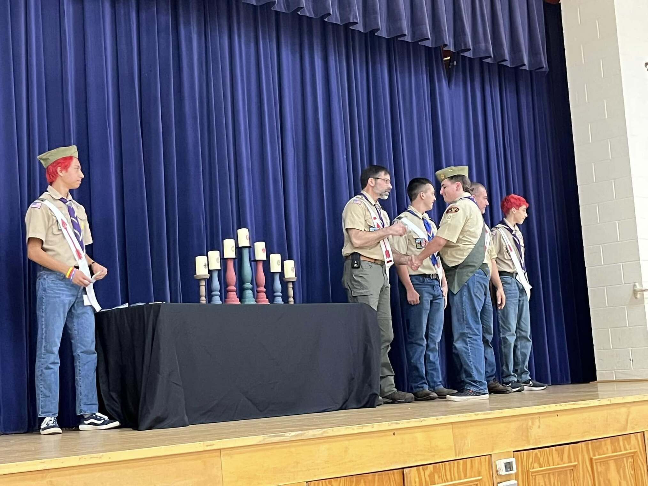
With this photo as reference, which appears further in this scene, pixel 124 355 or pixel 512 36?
pixel 512 36

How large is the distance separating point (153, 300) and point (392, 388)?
1468 millimetres

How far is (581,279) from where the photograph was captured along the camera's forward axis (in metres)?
6.66

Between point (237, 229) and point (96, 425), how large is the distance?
1.61m

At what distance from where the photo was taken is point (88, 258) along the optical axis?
3.93 m

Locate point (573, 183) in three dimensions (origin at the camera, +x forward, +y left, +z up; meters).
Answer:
(6.77, -2.11, 0.50)

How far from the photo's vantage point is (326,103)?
18.0 ft

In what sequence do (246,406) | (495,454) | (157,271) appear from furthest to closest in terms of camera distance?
1. (157,271)
2. (246,406)
3. (495,454)

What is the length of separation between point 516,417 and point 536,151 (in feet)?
13.2

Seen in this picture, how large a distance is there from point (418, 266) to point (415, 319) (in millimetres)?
400

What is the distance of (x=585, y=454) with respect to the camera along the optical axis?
321cm

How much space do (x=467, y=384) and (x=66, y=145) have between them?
2547mm

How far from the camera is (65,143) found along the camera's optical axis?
4297 millimetres

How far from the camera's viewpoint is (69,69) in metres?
4.35

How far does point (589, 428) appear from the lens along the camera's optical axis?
3324 millimetres

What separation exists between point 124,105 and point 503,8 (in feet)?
10.9

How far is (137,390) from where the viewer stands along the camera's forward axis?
3.60 meters

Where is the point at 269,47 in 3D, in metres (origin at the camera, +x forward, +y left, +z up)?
(5.25, 0.36, 1.28)

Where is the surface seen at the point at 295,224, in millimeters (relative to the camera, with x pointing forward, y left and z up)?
(5129, 181, 121)

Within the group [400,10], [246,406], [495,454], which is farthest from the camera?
[400,10]

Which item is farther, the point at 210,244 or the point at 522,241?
the point at 522,241

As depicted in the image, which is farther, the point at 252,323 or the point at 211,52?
the point at 211,52

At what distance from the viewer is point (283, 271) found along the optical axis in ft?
16.8
